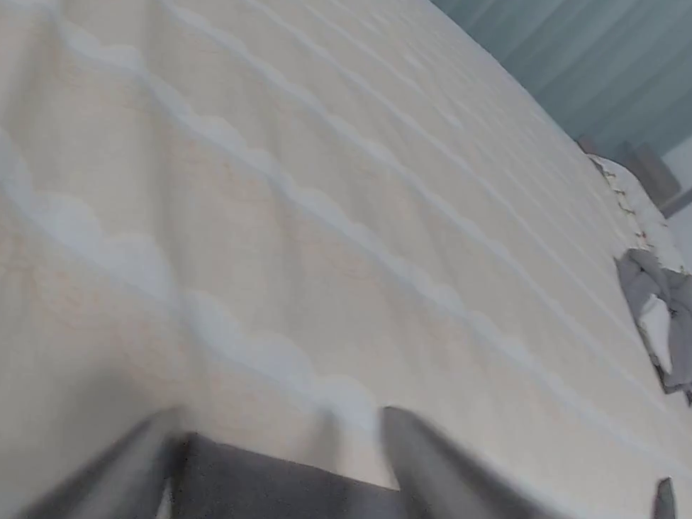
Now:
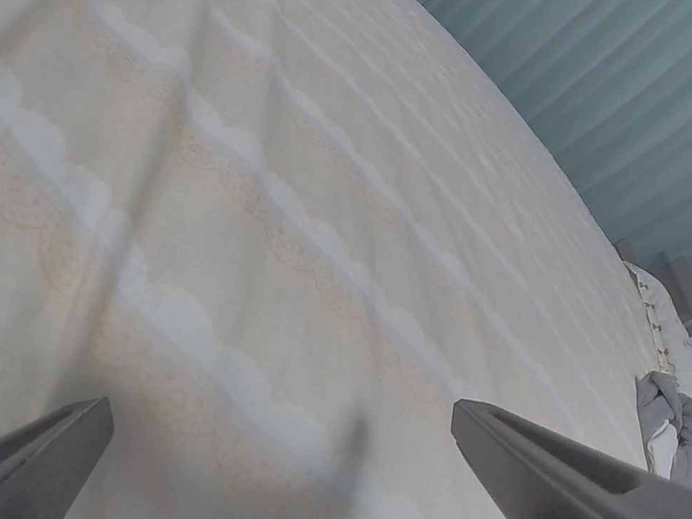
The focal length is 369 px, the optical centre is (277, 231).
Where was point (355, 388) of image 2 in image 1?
[266, 267]
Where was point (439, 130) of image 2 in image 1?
[355, 32]
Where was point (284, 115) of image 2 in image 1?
[168, 29]
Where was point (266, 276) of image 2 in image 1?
[150, 169]
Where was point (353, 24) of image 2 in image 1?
out of view
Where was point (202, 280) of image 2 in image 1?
[79, 179]
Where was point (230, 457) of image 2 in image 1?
[122, 344]
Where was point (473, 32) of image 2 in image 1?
out of view
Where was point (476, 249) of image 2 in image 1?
[406, 134]
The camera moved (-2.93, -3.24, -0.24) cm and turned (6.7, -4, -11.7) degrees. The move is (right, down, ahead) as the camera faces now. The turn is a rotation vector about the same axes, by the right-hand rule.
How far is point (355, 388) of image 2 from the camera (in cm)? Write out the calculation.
Same point in image 1: (266, 267)
Lens distortion: too large to triangulate
Estimated depth ≈ 13.6 cm
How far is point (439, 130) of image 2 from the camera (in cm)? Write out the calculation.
Same point in image 1: (355, 32)
Lens distortion: too large to triangulate
Estimated depth ≈ 34.9 cm
